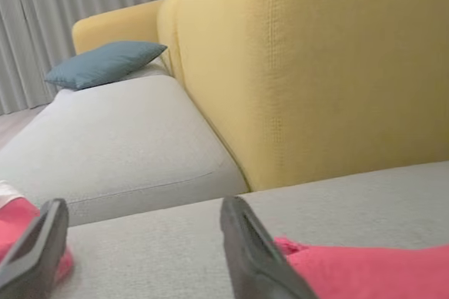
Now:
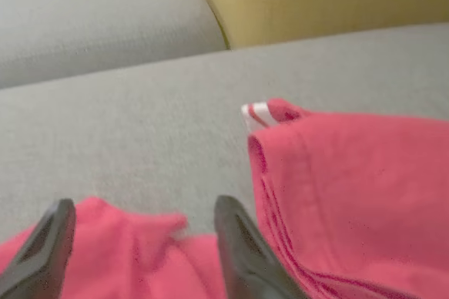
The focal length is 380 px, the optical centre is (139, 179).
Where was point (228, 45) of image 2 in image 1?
[249, 187]
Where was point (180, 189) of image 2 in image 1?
out of view
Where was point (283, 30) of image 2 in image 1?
[293, 173]
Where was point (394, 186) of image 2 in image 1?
[370, 298]
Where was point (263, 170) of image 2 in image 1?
hidden
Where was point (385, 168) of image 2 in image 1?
[361, 286]
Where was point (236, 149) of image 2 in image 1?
hidden
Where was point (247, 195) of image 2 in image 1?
out of view
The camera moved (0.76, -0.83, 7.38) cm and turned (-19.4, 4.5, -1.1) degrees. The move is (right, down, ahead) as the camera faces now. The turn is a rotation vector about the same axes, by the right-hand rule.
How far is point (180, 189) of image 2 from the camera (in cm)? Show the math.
Match in image 1: out of view, so can't triangulate
Depth ≈ 21.0 cm
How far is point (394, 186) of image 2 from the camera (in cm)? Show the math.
Match in image 1: (370, 298)
Lens distortion: small
Without the rotation = (370, 298) rotated by (19.4, -4.5, 1.1) degrees = (321, 167)
Disparity in x = 321 - 394 = -73 px
Pixels from centre = 321 - 139 = 182 px
Depth = (focal length * move right - pixels from centre * move ahead) / disparity = (380 * 0.76 - 182 * 7.38) / (-73) = (288.8 - 1343.16) / (-73) = -1054.36 / (-73) = 14.4 cm
